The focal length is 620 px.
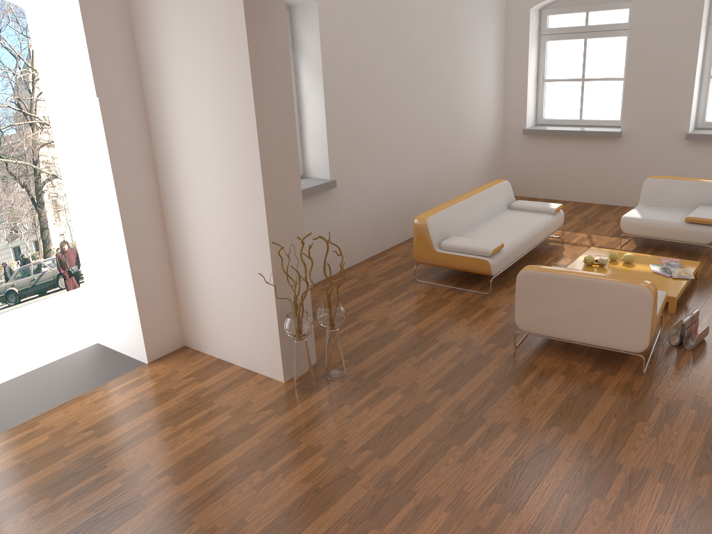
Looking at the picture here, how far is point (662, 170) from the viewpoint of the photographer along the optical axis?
7941mm

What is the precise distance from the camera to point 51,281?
20.5 ft

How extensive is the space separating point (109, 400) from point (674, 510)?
3496 mm

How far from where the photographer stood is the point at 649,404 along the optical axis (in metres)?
3.85

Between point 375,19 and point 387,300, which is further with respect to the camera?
point 375,19

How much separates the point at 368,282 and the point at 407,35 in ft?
9.24

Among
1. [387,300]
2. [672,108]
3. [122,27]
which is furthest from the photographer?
[672,108]

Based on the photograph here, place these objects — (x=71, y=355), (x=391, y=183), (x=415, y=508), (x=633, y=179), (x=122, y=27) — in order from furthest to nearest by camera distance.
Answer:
(x=633, y=179)
(x=391, y=183)
(x=71, y=355)
(x=122, y=27)
(x=415, y=508)

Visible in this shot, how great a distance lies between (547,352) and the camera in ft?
15.0

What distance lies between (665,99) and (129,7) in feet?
21.1

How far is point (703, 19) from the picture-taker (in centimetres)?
724

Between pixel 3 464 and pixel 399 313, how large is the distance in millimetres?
3121

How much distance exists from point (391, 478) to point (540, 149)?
21.9 ft

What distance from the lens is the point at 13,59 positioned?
5628mm

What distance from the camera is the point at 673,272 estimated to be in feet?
18.1

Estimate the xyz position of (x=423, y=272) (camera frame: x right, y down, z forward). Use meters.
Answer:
(0.69, 0.06, 6.33)

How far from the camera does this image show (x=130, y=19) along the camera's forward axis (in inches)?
166

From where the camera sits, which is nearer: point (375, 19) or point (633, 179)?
point (375, 19)

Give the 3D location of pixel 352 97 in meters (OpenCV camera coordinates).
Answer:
(-0.03, -1.71, 6.22)

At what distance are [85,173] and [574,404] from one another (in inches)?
148

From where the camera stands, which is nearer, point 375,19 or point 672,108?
point 375,19

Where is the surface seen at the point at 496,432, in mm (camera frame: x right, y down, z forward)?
(833, 982, 3665)

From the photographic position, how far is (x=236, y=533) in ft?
9.85
